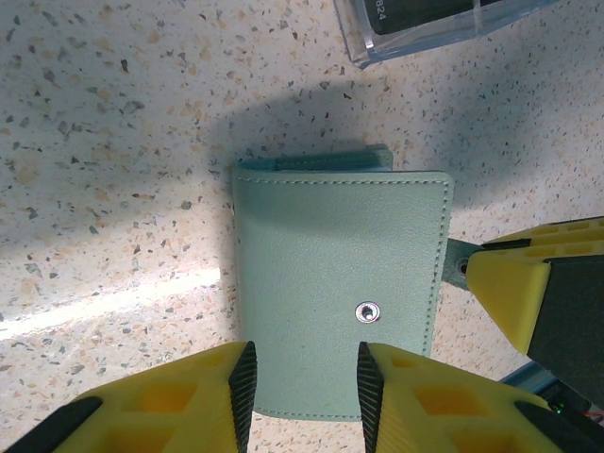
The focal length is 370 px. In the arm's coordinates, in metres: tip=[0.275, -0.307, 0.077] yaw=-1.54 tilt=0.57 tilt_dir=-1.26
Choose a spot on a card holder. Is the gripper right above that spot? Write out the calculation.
Card holder: pixel (341, 233)
Going straight down, the gripper lands at: (231, 277)
Offset right in the picture ≈ 0.032 m
Offset up in the picture ≈ 0.019 m
Picture right, in the arm's axes = (cos(yaw), sin(yaw)) = (cos(-1.54), sin(-1.54)) = (0.031, -1.000)
Picture up, in the arm's axes = (-sin(yaw), cos(yaw)) = (1.000, 0.031)
Move = offset right · picture right + offset up · picture up = 0.032 · (0.031, -1.000) + 0.019 · (1.000, 0.031) = (0.020, -0.031) m
Target = tip + move = (0.275, -0.307) + (0.020, -0.031) = (0.295, -0.338) m
Length of the move = √(0.020² + (-0.031)²) = 0.037 m
Lined up (within 0.02 m)? 0.037 ≥ 0.02, so no
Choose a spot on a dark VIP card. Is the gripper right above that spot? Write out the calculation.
Dark VIP card: pixel (391, 16)
Going straight down, the gripper lands at: (231, 277)
Offset right in the picture ≈ 0.063 m
Offset up in the picture ≈ 0.092 m
Picture right, in the arm's axes = (cos(yaw), sin(yaw)) = (cos(-1.54), sin(-1.54)) = (0.031, -1.000)
Picture up, in the arm's axes = (-sin(yaw), cos(yaw)) = (1.000, 0.031)
Move = offset right · picture right + offset up · picture up = 0.063 · (0.031, -1.000) + 0.092 · (1.000, 0.031) = (0.094, -0.060) m
Target = tip + move = (0.275, -0.307) + (0.094, -0.060) = (0.369, -0.367) m
Length of the move = √(0.094² + (-0.060)²) = 0.112 m
Lined up (within 0.02 m)? 0.112 ≥ 0.02, so no
